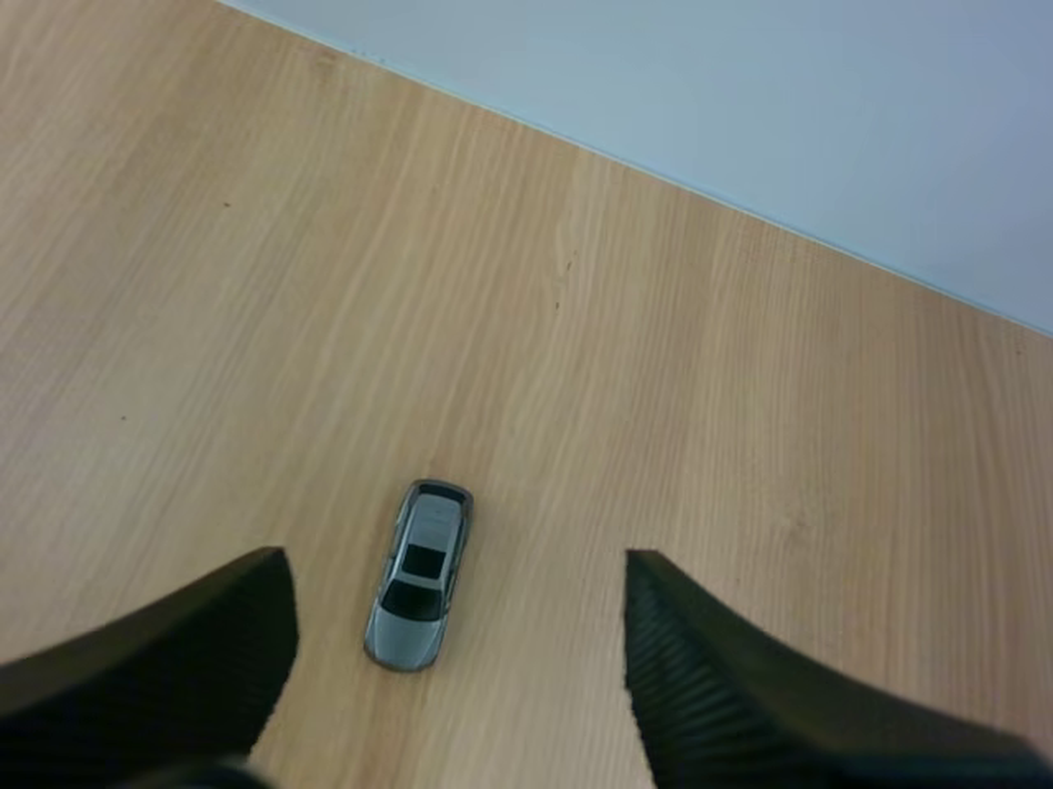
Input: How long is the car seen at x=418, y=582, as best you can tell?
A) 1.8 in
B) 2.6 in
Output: B
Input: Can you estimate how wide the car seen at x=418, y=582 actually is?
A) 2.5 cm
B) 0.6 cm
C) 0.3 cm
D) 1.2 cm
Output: A
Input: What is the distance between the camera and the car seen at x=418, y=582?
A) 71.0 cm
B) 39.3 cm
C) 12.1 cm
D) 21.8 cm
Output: D
